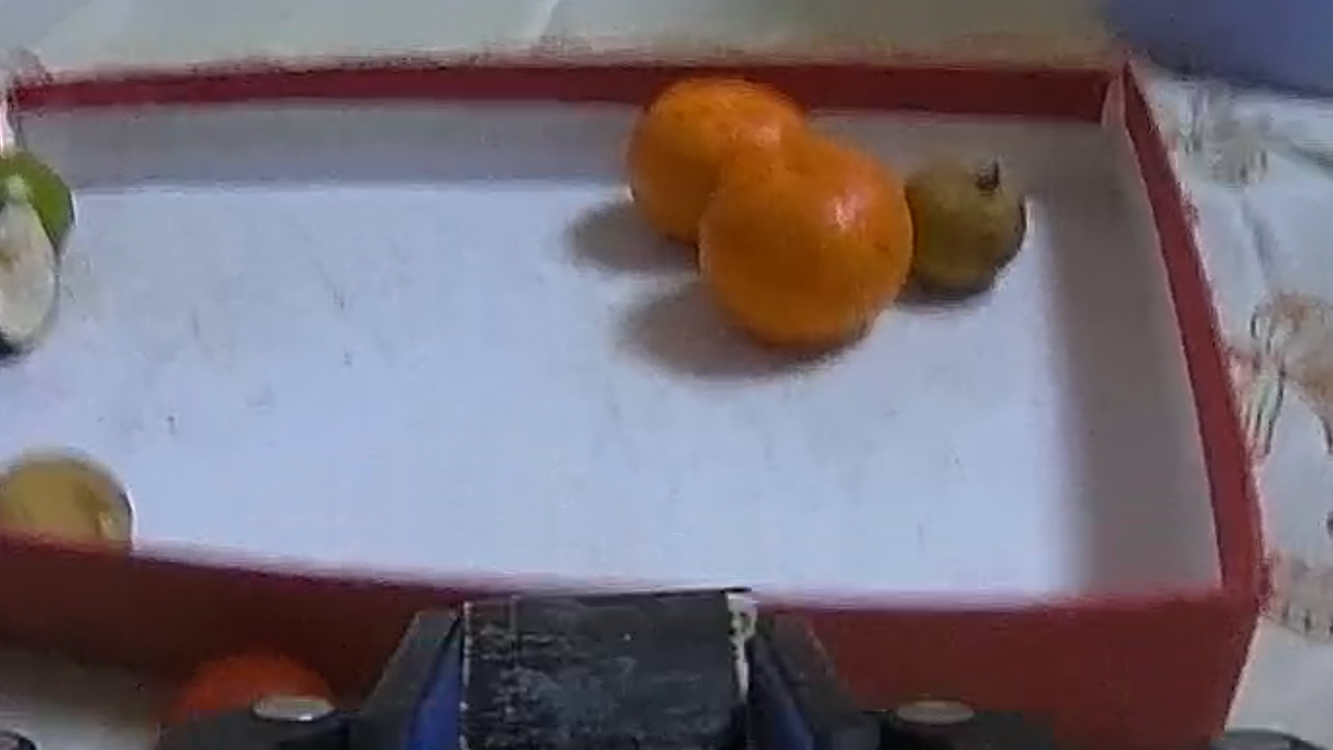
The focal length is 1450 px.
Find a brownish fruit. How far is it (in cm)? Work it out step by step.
Location: (965, 223)
Edge pixels: (964, 163), (969, 296)
Apparent size = √((969 - 964)² + (296 - 163)²) = 133 px
True size ≈ 2.9 cm
Distance = focal length × true size / apparent size = 1450 × 2.9 / 133 = 31.6 cm
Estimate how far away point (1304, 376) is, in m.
0.274
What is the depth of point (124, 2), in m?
0.582
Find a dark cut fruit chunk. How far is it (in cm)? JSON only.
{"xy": [603, 743], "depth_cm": 12.7}
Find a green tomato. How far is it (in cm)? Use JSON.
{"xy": [26, 190], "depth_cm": 34.7}
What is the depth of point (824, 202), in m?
0.285
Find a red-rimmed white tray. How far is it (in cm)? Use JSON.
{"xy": [1202, 307], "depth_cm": 24.2}
